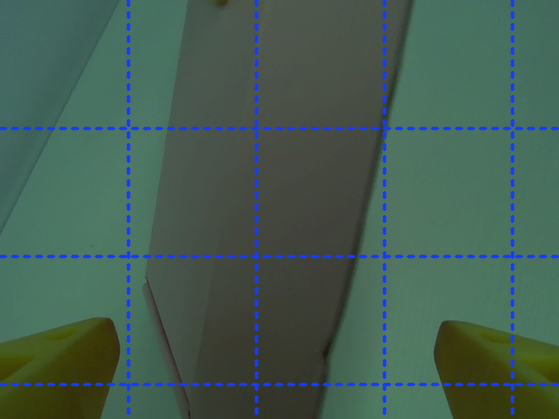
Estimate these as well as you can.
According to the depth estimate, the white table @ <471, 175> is 223 millimeters from the camera.
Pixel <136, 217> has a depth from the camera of 336 millimeters.
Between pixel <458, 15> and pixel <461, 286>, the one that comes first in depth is pixel <461, 286>.
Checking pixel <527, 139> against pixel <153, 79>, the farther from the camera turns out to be pixel <153, 79>.
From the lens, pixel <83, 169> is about 398 millimeters away.
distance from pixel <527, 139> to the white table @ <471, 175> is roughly 40 millimeters
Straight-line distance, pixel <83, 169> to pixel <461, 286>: 399 millimeters.
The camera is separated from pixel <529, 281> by 190 millimeters.
